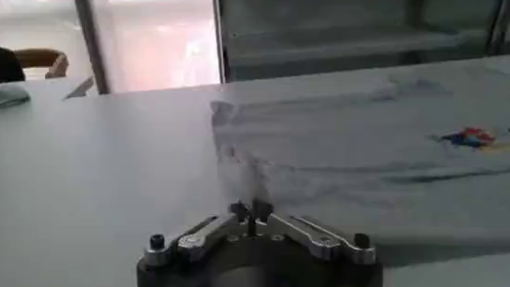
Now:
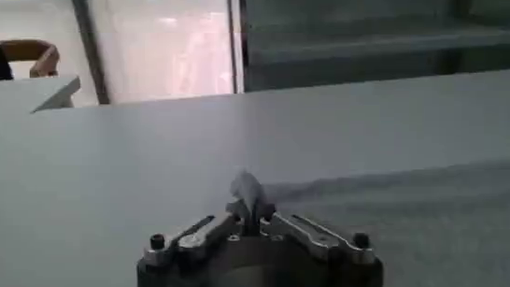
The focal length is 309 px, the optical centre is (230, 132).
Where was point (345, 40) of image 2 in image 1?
[311, 45]
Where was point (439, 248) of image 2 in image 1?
[295, 149]
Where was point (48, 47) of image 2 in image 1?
[58, 55]
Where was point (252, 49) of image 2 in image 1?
[233, 53]
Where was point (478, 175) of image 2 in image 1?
[338, 121]
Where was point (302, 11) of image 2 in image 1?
[279, 21]
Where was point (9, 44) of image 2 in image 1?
[23, 53]
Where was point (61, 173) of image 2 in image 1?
[91, 129]
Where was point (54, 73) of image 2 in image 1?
[64, 75]
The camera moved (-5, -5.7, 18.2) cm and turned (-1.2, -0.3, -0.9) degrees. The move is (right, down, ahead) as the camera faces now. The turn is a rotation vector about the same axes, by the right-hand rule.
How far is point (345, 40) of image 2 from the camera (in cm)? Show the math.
Match in image 1: (311, 45)
Lens distortion: small
Without the rotation = (311, 45) rotated by (1.2, 0.3, 0.9) degrees = (315, 39)
Shift in x = 315 - 345 = -30 px
Pixels from centre = 315 - 230 = 85 px
Depth = (focal length × move right - pixels from centre × move ahead) / shift = (309 × (-5) - 85 × 18.2) / (-30) = (-1545 - 1547) / (-30) = -3092 / (-30) = 103.1 cm
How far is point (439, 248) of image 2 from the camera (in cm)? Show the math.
Match in image 1: (295, 149)
Lens distortion: small
Without the rotation = (295, 149) rotated by (1.2, 0.3, 0.9) degrees = (296, 144)
Shift in x = 296 - 439 = -143 px
Pixels from centre = 296 - 230 = 66 px
Depth = (focal length × move right - pixels from centre × move ahead) / shift = (309 × (-5) - 66 × 18.2) / (-143) = (-1545 - 1201.2) / (-143) = -2746.2 / (-143) = 19.2 cm
